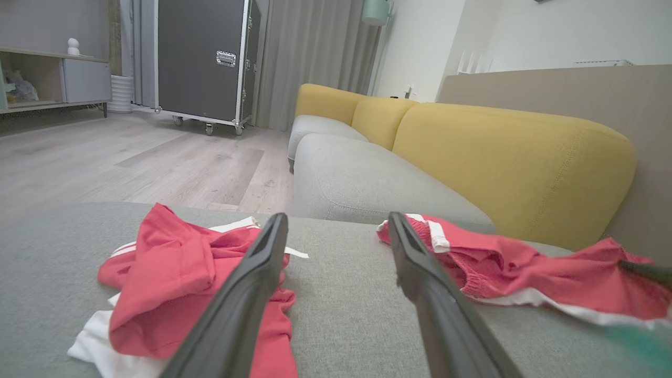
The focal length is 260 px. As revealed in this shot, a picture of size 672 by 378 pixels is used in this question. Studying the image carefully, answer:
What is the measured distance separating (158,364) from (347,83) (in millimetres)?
3714

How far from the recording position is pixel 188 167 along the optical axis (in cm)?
155.8

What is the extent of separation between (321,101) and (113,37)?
2.039m

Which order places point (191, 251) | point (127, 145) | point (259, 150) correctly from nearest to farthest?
point (191, 251), point (127, 145), point (259, 150)

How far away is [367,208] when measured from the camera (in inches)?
25.89

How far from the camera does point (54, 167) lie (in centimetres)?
119.3

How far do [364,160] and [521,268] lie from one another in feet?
2.379

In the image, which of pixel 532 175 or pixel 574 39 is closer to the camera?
pixel 532 175

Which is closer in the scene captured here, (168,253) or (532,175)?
(168,253)

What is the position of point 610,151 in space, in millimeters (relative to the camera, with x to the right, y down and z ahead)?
(734, -133, 655)

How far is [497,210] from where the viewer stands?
821mm

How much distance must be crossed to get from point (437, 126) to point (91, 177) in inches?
66.43

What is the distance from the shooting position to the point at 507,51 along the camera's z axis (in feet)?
5.212

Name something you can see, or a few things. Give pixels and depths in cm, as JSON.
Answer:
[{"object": "garment", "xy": [525, 273], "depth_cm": 30.9}]

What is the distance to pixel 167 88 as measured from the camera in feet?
7.166

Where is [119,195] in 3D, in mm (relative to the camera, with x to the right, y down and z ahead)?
(-938, -25, 1083)

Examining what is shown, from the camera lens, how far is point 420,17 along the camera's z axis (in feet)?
7.396

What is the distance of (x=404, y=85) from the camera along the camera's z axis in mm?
2380
